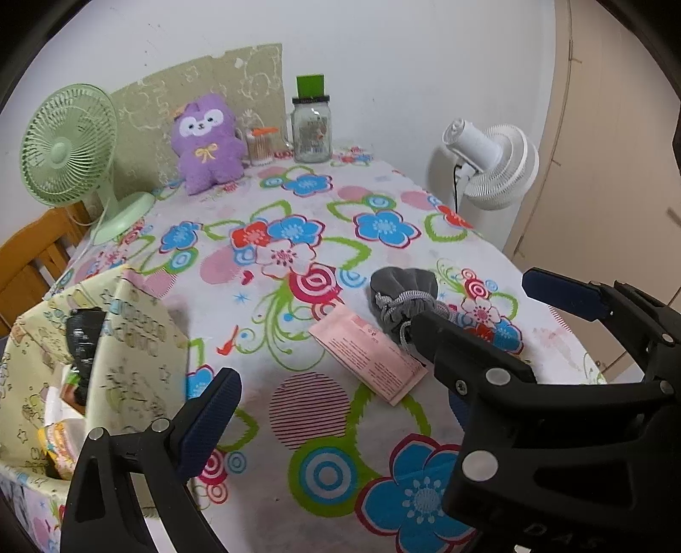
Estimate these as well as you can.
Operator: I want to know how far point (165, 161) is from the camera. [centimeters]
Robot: The estimated depth of point (165, 161) from the camera is 44.1 cm.
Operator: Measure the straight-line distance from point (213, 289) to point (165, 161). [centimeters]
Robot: A string stretched from point (213, 289) to point (165, 161) would measure 45.7 cm.
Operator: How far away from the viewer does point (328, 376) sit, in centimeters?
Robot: Point (328, 376) has a depth from the camera of 18.9 cm.
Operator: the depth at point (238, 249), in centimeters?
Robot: Point (238, 249) lies at roughly 28.5 cm from the camera.
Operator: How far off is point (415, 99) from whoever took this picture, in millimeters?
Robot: From the lens, point (415, 99) is about 553 mm away.
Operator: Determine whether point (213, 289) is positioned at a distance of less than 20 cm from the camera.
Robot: No
